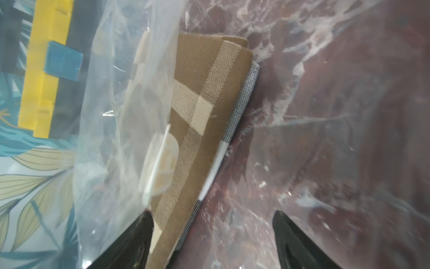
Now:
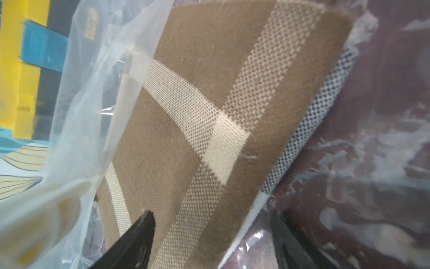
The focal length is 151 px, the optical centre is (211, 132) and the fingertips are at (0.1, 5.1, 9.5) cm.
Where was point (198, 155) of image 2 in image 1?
[187, 123]
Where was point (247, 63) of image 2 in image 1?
[211, 70]
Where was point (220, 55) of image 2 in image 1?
[198, 66]
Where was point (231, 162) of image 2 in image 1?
[205, 121]
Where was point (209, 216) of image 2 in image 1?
[195, 155]
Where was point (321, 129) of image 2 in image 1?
[252, 104]
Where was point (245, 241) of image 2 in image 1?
[218, 180]
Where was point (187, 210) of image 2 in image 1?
[182, 156]
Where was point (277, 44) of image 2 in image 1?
[224, 61]
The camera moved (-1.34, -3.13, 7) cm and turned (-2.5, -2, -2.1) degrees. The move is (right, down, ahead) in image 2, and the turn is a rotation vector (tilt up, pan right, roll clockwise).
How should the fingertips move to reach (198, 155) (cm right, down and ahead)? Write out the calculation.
Same point in image 1: (187, 123)
Lens distortion: small
Without the rotation = (187, 123) rotated by (2.5, 2, 2.1) degrees = (193, 116)
Disparity in y = 116 - 155 = -39 px
Pixels from centre = 116 - 132 = -16 px
Depth = (focal length × move down - pixels from centre × move ahead) / disparity = (151 × (-3.13) - (-16) × 7) / (-39) = (-472.63 - (-112)) / (-39) = -360.63 / (-39) = 9.2 cm
Right of the camera = (x - centre x) × depth / focal length = (198 - 211) × 9.2 / 151 = -0.8 cm
Down from the camera = (y - centre y) × depth / focal length = (155 - 132) × 9.2 / 151 = 1.4 cm
Offset = (right, down, depth) - fingertips = (-0.8, 1.4, 9.2) - (0.1, 5.1, 9.5) = (-0.9, -3.7, -0.3) cm
Is that point where the fingertips would close? no
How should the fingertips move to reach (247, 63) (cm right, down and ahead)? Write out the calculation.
Same point in image 1: (211, 70)
Lens distortion: small
Without the rotation = (211, 70) rotated by (2.5, 2, 2.1) degrees = (219, 62)
Disparity in x = 219 - 247 = -28 px
Pixels from centre = 219 - 211 = 8 px
Depth = (focal length × move right - pixels from centre × move ahead) / disparity = (151 × (-1.34) - 8 × 7) / (-28) = (-202.34 - 56) / (-28) = -258.34 / (-28) = 9.2 cm
Right of the camera ≈ 2.2 cm
Down from the camera ≈ -3.9 cm
Offset = (right, down, depth) - fingertips = (2.2, -3.9, 9.2) - (0.1, 5.1, 9.5) = (2.1, -9.0, -0.3) cm
Is that point where the fingertips would close? no
